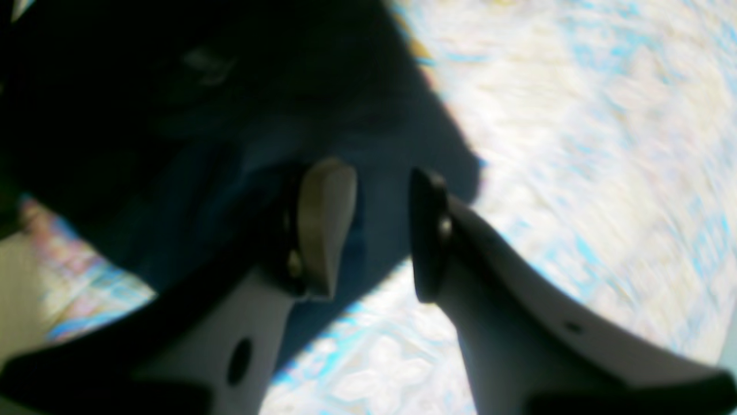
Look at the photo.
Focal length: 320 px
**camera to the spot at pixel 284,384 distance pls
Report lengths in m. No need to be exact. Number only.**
0.24

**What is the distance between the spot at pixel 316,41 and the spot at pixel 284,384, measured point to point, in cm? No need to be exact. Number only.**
25

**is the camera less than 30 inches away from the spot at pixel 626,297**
Yes.

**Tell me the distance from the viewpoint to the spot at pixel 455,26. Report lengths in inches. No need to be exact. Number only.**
9

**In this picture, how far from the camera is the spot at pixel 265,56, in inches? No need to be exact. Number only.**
7

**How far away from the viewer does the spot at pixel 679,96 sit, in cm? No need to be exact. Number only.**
31

